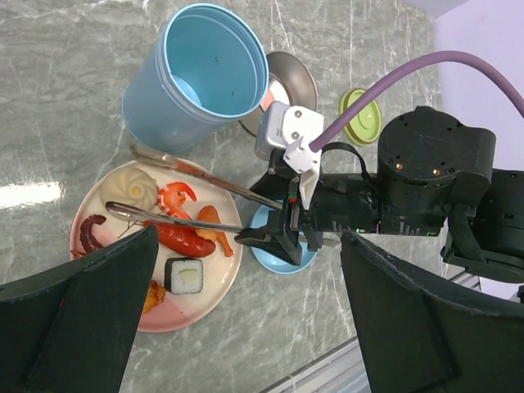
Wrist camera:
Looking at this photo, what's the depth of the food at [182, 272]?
377 millimetres

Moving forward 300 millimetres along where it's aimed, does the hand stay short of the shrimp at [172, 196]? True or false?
False

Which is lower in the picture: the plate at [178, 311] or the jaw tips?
The plate at [178, 311]

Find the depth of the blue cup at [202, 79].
399 millimetres

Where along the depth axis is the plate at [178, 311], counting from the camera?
394 millimetres

